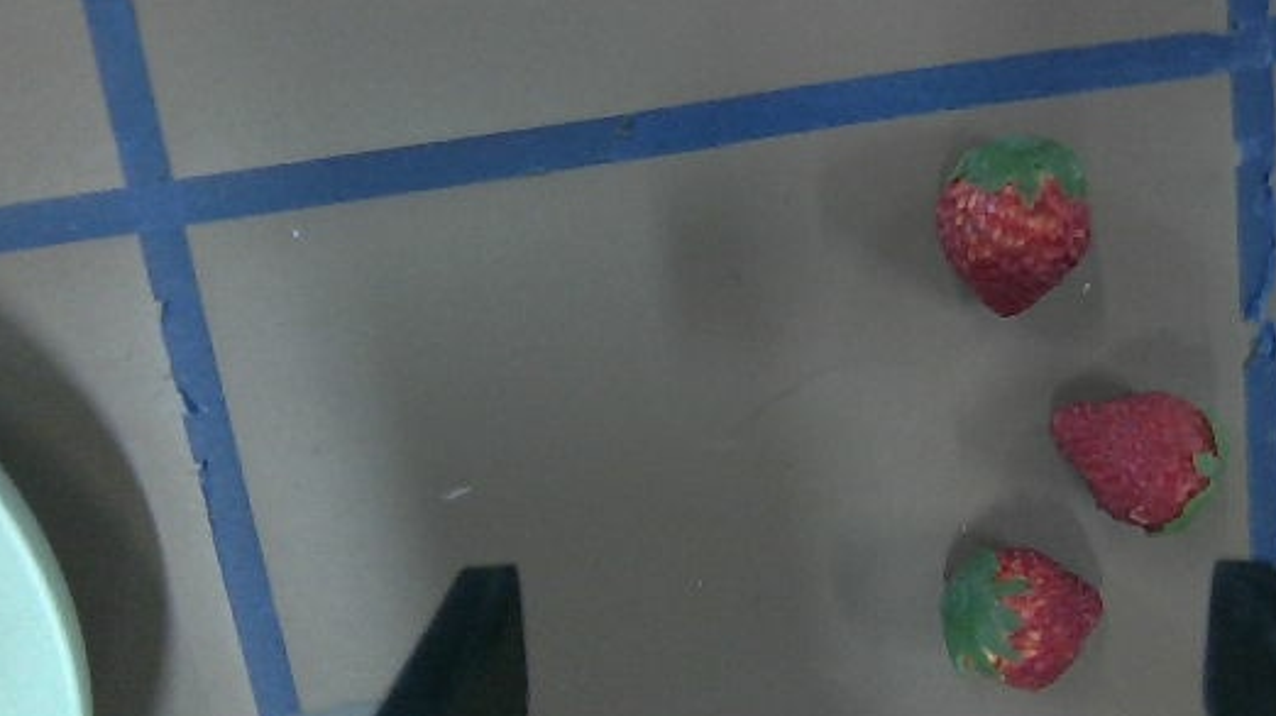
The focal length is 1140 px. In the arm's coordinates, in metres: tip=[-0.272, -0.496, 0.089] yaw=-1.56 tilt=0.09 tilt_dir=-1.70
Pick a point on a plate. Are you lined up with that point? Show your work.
Plate: at (35, 695)
Going straight down, the gripper lands at: (803, 401)
Offset right in the picture ≈ -0.163 m
Offset up in the picture ≈ -0.054 m
Picture right, in the arm's axes = (cos(yaw), sin(yaw)) = (cos(-1.56), sin(-1.56)) = (0.011, -1.000)
Picture up, in the arm's axes = (-sin(yaw), cos(yaw)) = (1.000, 0.011)
Move = offset right · picture right + offset up · picture up = -0.163 · (0.011, -1.000) + (-0.054) · (1.000, 0.011) = (-0.056, 0.162) m
Goal = tip + move = (-0.272, -0.496) + (-0.056, 0.162) = (-0.328, -0.334) m
Length of the move = √((-0.056)² + 0.162²) = 0.171 m
Lined up (within 0.02 m)? 0.171 ≥ 0.02, so no
